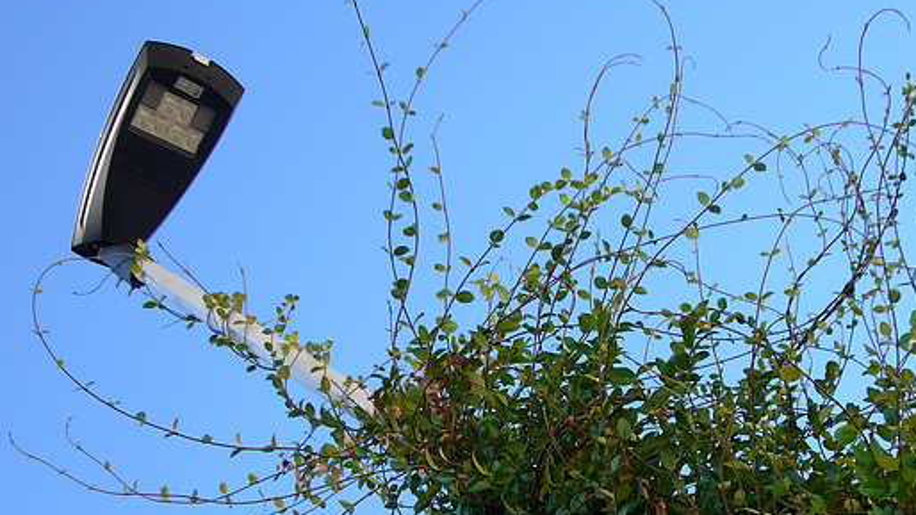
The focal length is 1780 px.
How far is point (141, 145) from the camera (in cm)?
495.6
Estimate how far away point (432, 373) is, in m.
3.842
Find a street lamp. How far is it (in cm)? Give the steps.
Position in the image: (157, 180)
Edges: (125, 81), (346, 408)
Size in the image = sqrt((346 - 125)^2 + (408 - 81)^2) = 395 px
Actual size: about 110.0 cm
Depth = focal length * actual size / size in the image = 1780 * 110.0 / 395 = 495.7 cm
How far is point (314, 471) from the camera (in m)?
4.005
